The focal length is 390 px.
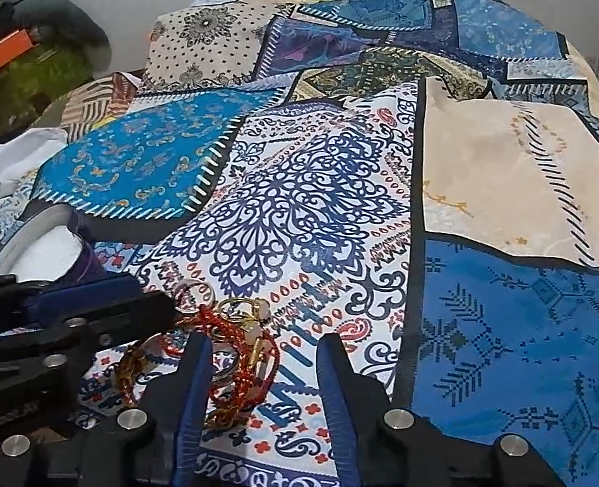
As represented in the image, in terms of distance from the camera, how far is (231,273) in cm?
18.3

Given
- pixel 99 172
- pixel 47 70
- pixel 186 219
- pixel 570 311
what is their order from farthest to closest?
pixel 47 70 → pixel 99 172 → pixel 186 219 → pixel 570 311

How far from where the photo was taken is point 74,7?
48.53 inches

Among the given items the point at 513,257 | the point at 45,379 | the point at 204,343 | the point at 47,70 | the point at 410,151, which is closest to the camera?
the point at 45,379

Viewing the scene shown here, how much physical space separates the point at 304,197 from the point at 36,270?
19.6 centimetres

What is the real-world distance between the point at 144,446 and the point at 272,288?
11.0 cm

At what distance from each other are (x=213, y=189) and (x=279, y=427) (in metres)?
0.218

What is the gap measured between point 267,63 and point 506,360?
58.9 cm

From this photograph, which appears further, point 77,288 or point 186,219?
point 186,219

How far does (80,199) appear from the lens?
1.033ft

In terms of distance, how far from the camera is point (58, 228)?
26.9 cm

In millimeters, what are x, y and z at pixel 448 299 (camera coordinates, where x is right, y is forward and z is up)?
(63, 155, -23)

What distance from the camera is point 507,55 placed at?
1.667ft

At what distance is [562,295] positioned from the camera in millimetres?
154

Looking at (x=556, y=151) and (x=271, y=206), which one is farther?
(x=556, y=151)

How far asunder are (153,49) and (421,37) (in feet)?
1.582

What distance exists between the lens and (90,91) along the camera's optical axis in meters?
0.994

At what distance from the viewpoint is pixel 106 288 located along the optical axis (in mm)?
164

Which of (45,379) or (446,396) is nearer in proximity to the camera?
(45,379)

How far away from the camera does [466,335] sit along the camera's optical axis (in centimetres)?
14.1

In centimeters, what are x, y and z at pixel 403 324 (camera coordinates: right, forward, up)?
(4.2, 15.2, -3.2)

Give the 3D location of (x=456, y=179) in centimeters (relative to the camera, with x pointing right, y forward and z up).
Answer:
(9.9, 22.9, 4.0)

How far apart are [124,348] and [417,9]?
30.82 inches
